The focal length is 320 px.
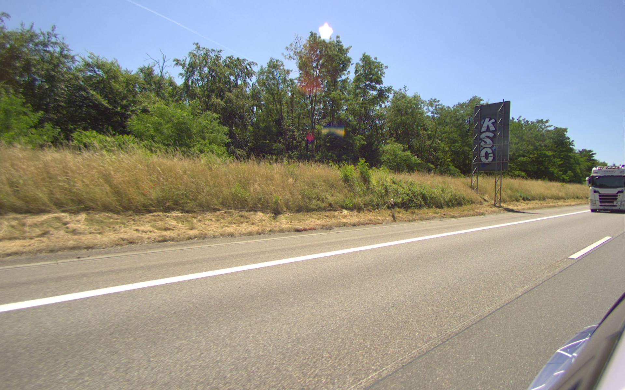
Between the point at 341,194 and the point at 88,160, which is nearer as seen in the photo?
the point at 88,160

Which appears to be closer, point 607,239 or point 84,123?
point 607,239

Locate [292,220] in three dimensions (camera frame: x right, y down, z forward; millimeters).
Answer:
(-650, 1163, 13257)

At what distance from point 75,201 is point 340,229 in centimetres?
885

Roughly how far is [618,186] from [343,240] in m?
28.1

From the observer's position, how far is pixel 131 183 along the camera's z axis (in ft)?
36.1

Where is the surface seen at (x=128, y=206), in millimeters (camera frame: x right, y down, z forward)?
(-5836, 478, 10498)

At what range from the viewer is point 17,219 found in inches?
332

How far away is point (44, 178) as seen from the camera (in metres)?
9.61

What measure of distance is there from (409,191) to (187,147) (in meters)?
15.4

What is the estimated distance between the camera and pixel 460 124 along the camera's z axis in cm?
4870

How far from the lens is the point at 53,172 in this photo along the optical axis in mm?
9863

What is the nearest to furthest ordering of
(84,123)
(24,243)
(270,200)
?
(24,243), (270,200), (84,123)

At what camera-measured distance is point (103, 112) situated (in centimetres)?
2841

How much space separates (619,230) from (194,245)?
1580 centimetres

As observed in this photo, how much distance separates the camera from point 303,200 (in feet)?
50.0

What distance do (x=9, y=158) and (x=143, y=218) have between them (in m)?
4.09

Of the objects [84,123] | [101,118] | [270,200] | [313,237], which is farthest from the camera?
[84,123]

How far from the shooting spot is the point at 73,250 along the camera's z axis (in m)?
7.58

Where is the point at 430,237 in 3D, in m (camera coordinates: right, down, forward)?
(4.17, 1.50, 11.04)

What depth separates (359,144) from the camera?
3865 centimetres

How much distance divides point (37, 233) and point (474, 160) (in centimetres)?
3041

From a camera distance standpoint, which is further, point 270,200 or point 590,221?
point 590,221
